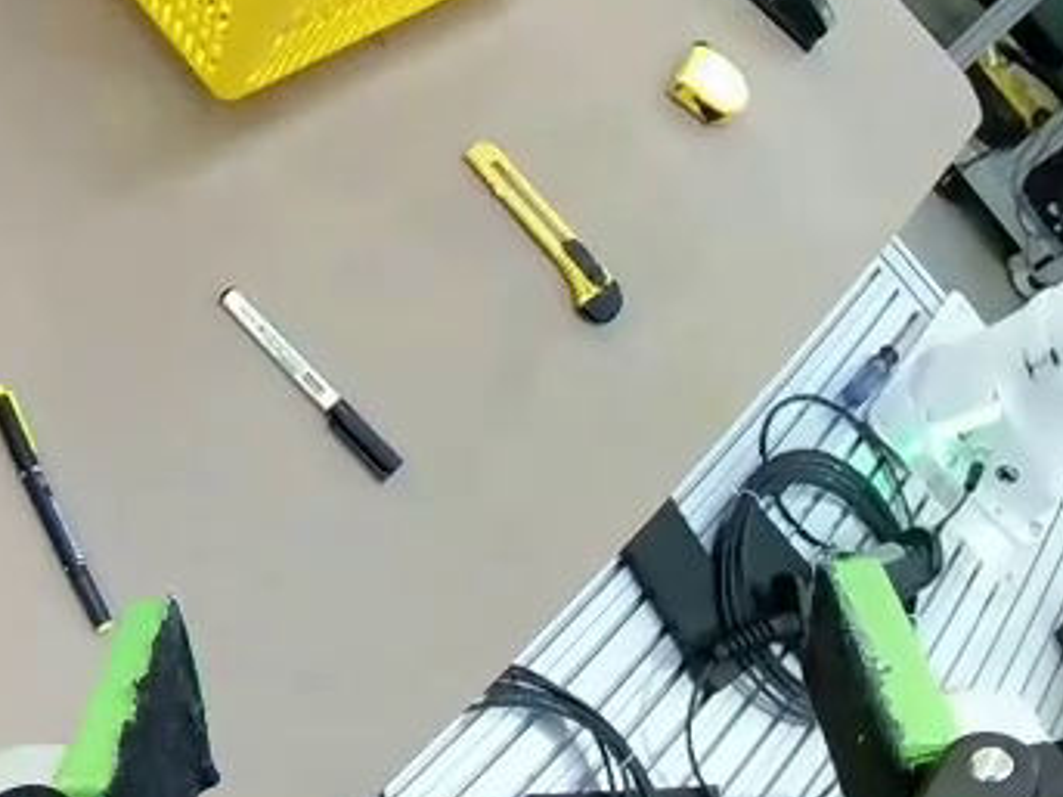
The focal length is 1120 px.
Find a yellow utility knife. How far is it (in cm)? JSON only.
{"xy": [596, 293], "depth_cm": 71.3}
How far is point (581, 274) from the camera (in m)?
0.718
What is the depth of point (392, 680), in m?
0.555
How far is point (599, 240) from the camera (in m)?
0.751
